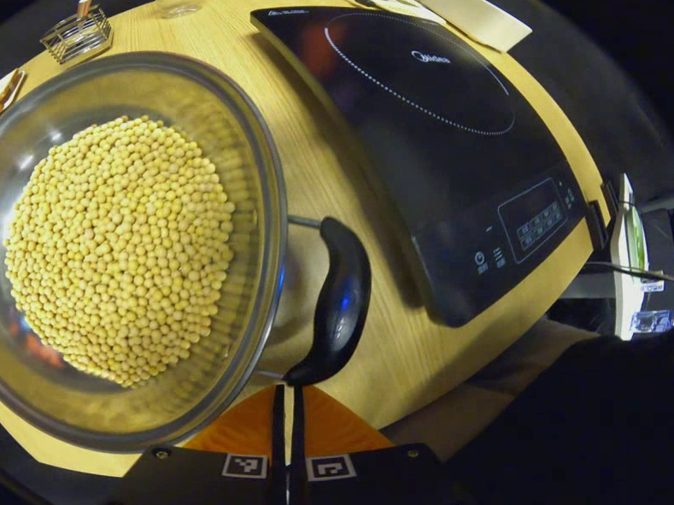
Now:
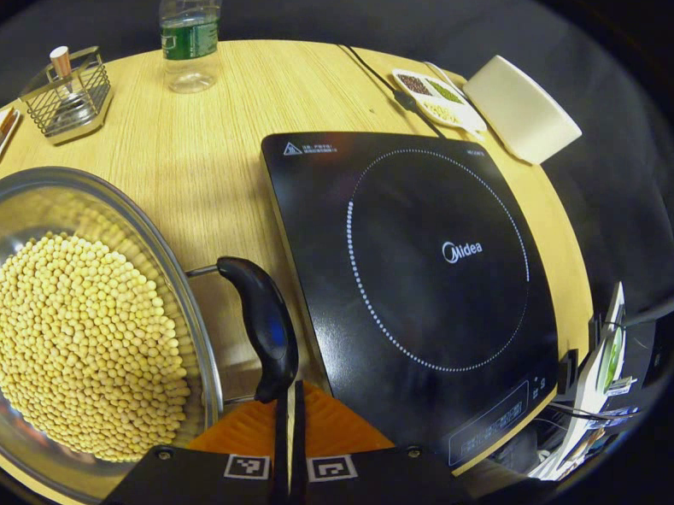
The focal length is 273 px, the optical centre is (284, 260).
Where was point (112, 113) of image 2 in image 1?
[117, 39]
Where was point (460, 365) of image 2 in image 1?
[467, 128]
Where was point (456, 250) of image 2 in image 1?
[425, 56]
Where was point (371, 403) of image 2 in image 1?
[393, 140]
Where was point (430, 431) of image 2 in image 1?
[469, 185]
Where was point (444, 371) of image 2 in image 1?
[453, 128]
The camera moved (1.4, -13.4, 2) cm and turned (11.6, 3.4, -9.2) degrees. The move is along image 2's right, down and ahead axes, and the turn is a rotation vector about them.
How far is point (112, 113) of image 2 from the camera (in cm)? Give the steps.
In image 1: (117, 39)
Lens distortion: too large to triangulate
Depth by eye: about 22.9 cm
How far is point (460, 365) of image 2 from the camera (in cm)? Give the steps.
In image 1: (467, 128)
Lens distortion: too large to triangulate
Depth by eye: about 14.4 cm
